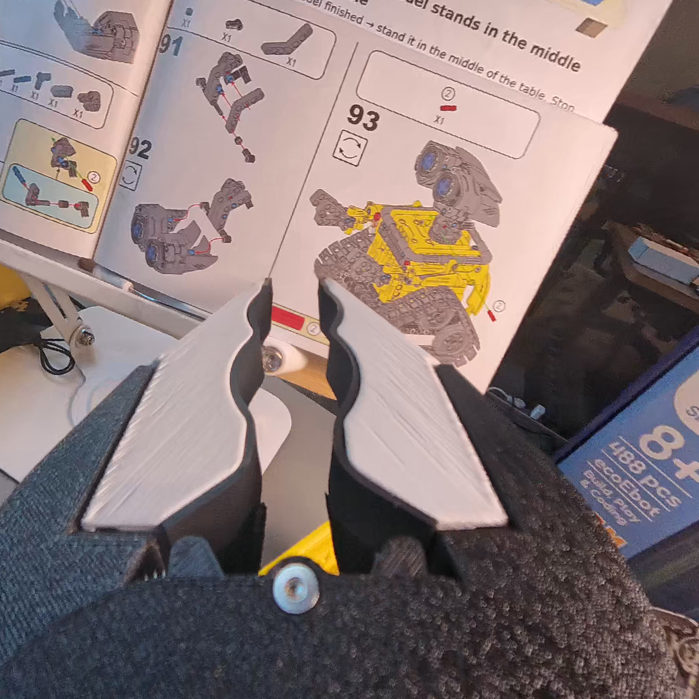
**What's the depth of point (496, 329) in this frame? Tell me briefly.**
Estimated at 18.2 cm.

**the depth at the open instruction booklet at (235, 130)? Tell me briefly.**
The depth is 15.8 cm.

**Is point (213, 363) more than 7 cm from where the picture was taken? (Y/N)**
Y.

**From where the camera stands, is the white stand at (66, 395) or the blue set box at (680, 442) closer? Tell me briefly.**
The blue set box is closer.

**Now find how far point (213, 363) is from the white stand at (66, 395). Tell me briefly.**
Just about 27.6 cm.

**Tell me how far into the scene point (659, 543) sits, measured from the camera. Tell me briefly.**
Somewhere near 26.7 cm.

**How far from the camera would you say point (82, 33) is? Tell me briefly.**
Roughly 14.4 cm.

